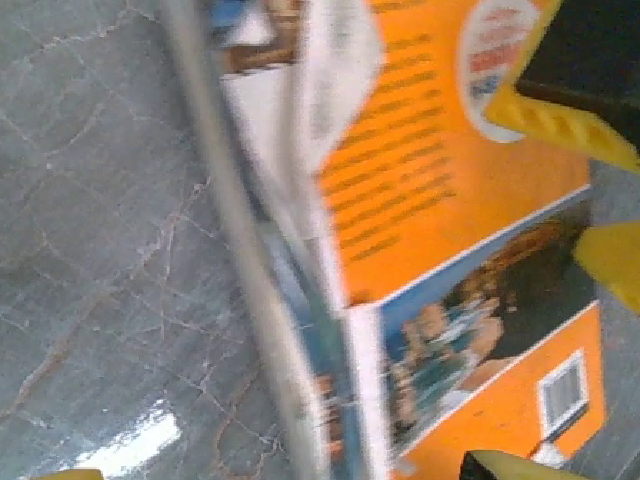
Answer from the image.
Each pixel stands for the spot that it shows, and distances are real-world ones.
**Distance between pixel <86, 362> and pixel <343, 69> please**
10.5 centimeters

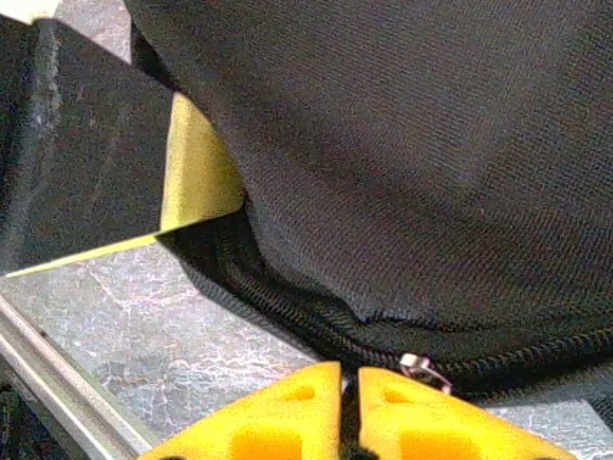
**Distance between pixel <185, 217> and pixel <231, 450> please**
8.7 centimeters

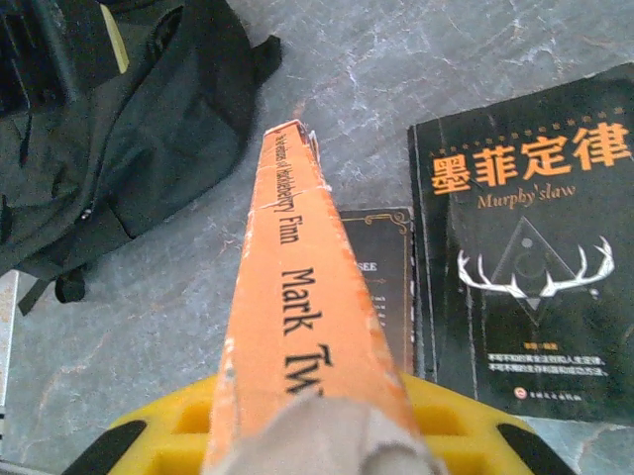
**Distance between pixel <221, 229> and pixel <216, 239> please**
1.3 centimeters

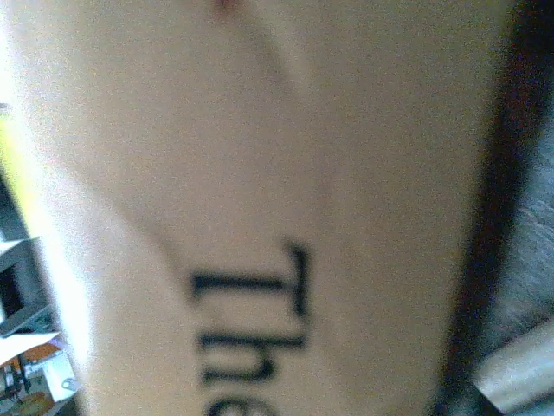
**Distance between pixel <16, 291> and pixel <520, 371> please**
34.8 centimeters

